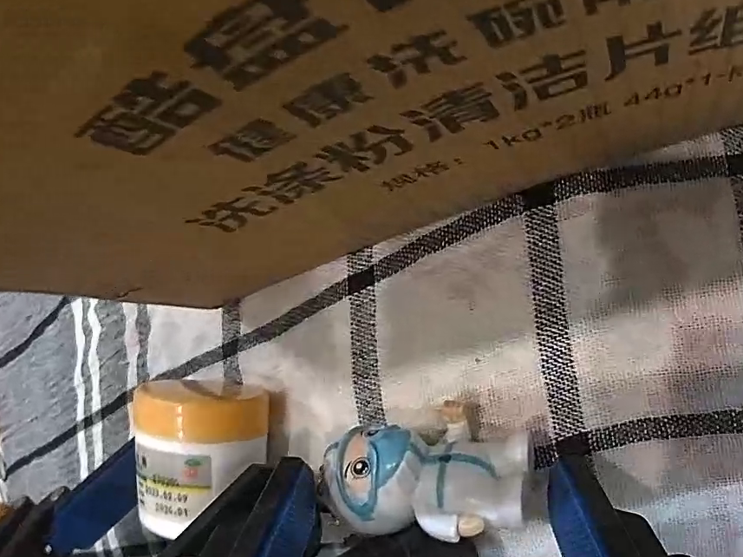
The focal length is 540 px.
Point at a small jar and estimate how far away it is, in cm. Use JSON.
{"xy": [200, 431], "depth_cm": 12.5}
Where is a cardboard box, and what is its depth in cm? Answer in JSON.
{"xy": [147, 16], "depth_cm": 3.9}
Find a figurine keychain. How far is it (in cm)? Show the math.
Pixel: (387, 482)
Edges: (324, 461), (526, 477)
Span in the image = sqrt((526 - 324)^2 + (477 - 461)^2) = 203 px
Actual span ≈ 4.6 cm
Depth = focal length * actual span / span in the image = 540 * 4.6 / 203 = 12.2 cm
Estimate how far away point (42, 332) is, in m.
0.218
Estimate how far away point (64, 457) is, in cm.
20.9
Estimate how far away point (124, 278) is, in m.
0.109
